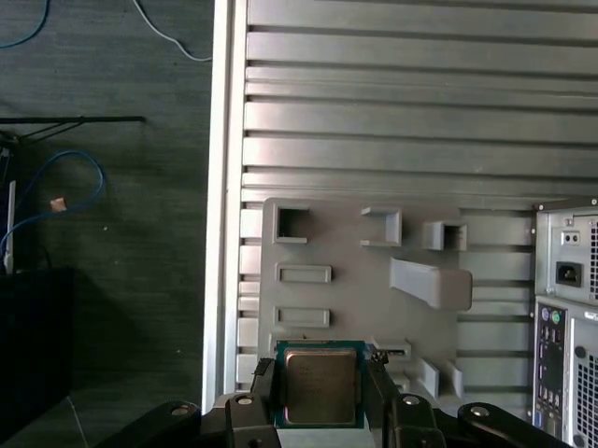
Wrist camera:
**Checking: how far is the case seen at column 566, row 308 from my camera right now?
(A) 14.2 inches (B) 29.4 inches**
(A)

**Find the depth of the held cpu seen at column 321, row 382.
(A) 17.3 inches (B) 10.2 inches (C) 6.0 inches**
(C)

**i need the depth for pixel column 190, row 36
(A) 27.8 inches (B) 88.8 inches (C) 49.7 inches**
(C)

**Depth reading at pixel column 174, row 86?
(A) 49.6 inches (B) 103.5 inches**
(A)

